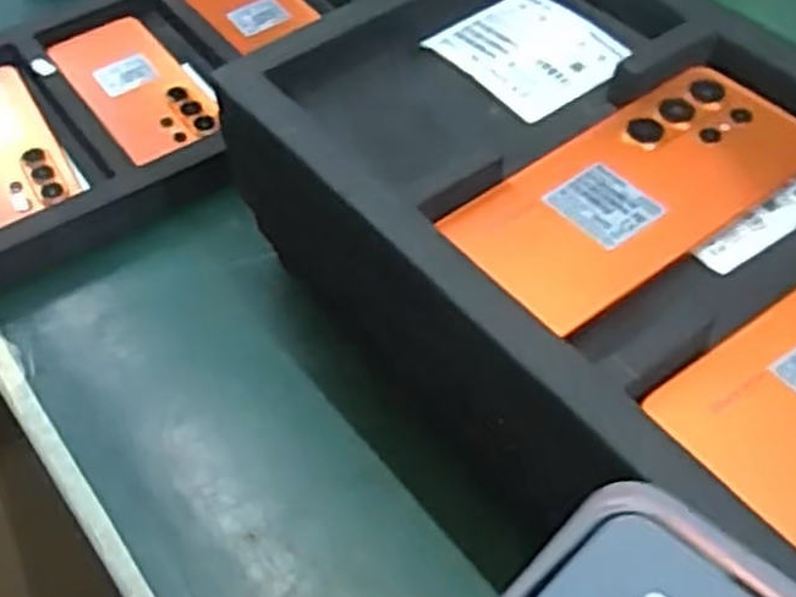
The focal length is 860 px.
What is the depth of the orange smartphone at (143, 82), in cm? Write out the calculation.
Opposite edges: (92, 28), (188, 146)
Real size across the line of sight ≈ 11.2 cm
Size in the image = √((188 - 92)² + (146 - 28)²) = 152 px
Depth = focal length × real size / size in the image = 860 × 11.2 / 152 = 63.4 cm
